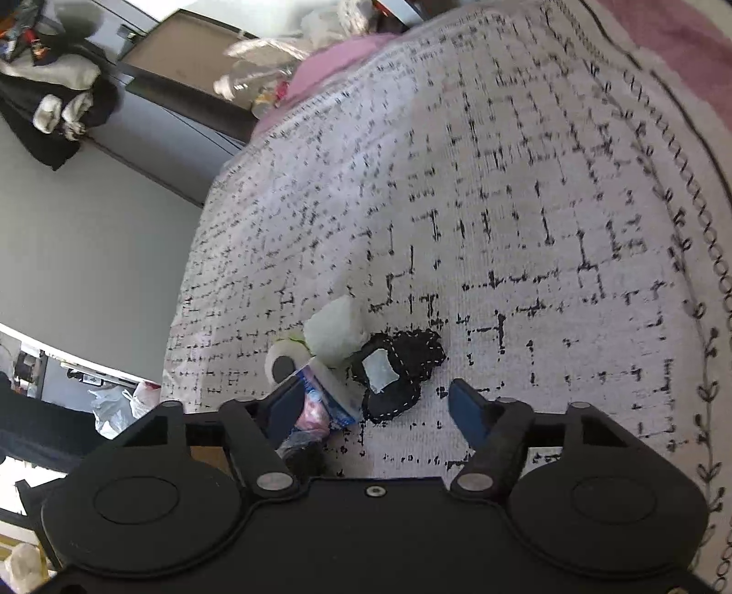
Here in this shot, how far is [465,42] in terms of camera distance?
299 mm

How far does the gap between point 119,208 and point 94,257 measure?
0.855ft

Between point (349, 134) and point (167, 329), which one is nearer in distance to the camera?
point (349, 134)

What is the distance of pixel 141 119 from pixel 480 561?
1.575 metres

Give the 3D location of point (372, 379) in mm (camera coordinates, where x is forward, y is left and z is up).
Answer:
(212, 2, -48)

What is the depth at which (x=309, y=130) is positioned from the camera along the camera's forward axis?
44.7 cm

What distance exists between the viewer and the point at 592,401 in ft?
0.482

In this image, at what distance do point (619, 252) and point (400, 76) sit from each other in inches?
12.86

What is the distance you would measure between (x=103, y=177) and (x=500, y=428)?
5.708ft

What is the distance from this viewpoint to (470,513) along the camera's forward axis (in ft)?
0.159

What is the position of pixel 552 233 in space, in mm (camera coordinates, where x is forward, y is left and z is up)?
(188, -109, 42)

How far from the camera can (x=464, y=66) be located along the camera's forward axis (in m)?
0.290

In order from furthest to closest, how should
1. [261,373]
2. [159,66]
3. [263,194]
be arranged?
[159,66], [263,194], [261,373]

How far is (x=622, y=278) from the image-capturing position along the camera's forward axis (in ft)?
0.507

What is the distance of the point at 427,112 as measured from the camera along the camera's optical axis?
29.1cm

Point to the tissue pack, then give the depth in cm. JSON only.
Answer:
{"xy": [327, 398], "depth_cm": 21.7}

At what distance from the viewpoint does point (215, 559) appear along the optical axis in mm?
36

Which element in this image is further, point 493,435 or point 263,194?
point 263,194
